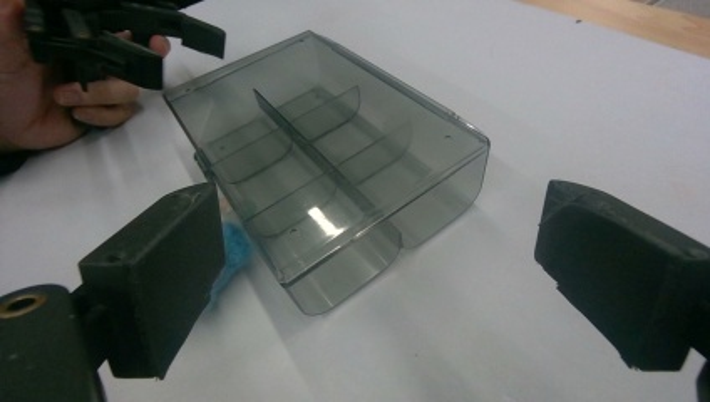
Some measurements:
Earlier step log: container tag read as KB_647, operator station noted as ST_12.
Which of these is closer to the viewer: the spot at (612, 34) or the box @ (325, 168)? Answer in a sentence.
It's the box @ (325, 168).
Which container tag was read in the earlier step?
The container tag was read as KB_647.
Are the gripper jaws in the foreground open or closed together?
The gripper jaws are open, with a wide gap between them.
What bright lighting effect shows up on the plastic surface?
A white glare reflection
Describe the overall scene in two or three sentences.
A translucent grey plastic box with internal dividers sits on a white table, with a small fuzzy blue item partly hidden beside it. Two dark gripper jaws reach in from the left and right edges. At the upper left, a person's hand is visible next to another black gripper-like device.
